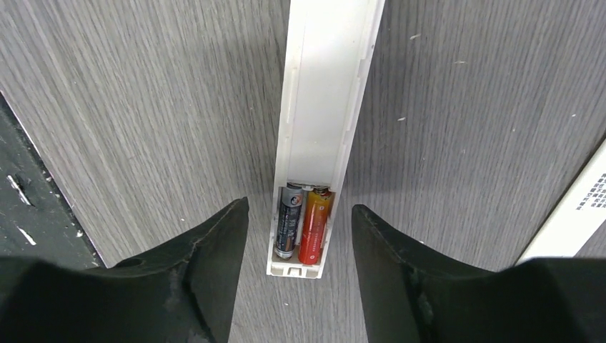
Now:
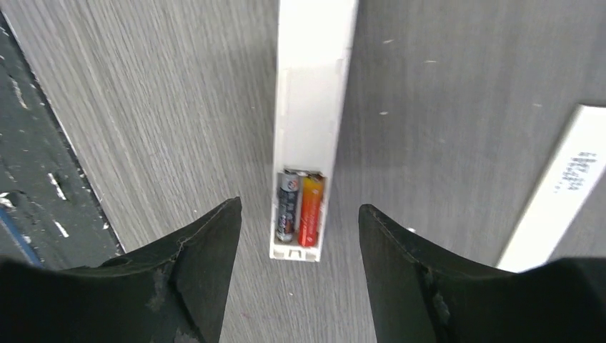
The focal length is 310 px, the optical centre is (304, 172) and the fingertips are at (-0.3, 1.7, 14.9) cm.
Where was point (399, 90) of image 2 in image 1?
[421, 93]
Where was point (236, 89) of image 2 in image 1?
[231, 86]
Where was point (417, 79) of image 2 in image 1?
[443, 82]
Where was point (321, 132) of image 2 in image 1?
[331, 142]
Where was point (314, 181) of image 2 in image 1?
[320, 196]
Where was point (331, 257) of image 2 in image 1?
[331, 268]
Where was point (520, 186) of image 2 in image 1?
[541, 200]
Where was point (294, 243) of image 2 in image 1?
[294, 260]
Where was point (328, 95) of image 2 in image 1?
[343, 100]
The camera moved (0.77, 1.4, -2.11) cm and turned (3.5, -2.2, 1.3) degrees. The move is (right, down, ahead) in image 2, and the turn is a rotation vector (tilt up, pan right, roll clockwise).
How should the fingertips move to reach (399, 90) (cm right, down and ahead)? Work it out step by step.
Match in image 1: (421, 93)
Lens distortion: small
Without the rotation = (421, 93) rotated by (-3.5, 2.2, -1.3) degrees = (431, 109)
Shift in x = 431 - 399 = 32 px
Pixels from centre = 431 - 304 = 127 px
Depth = (focal length · move right - pixels from centre · move ahead) / shift = (310 · 0.77 - 127 · (-2.11)) / 32 = (238.7 - (-267.97)) / 32 = 506.67 / 32 = 15.8 cm
Right of the camera = (x - centre x) · depth / focal length = (399 - 304) · 15.8 / 310 = 4.8 cm
Down from the camera = (y - centre y) · depth / focal length = (90 - 172) · 15.8 / 310 = -4.2 cm
From the fingertips = (right, down, depth) - fingertips = (4.8, -4.2, 15.8) - (-0.3, 1.7, 14.9) = (5.1, -5.9, 0.9) cm
Between the fingers? no
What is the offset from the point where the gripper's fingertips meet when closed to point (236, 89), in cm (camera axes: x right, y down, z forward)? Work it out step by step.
Match in image 1: (231, 86)
Lens distortion: small
Without the rotation = (231, 86) rotated by (-3.5, 2.2, -1.3) degrees = (243, 108)
Shift in y = 108 - 89 = 19 px
Pixels from centre = 108 - 172 = -64 px
Depth = (focal length · move down - pixels from centre · move ahead) / shift = (310 · 1.4 - (-64) · (-2.11)) / 19 = (434 - 135.04) / 19 = 298.96 / 19 = 15.7 cm
Right of the camera = (x - centre x) · depth / focal length = (236 - 304) · 15.7 / 310 = -3.4 cm
Down from the camera = (y - centre y) · depth / focal length = (89 - 172) · 15.7 / 310 = -4.2 cm
From the fingertips = (right, down, depth) - fingertips = (-3.4, -4.2, 15.7) - (-0.3, 1.7, 14.9) = (-3.1, -5.9, 0.8) cm
Between the fingers? no
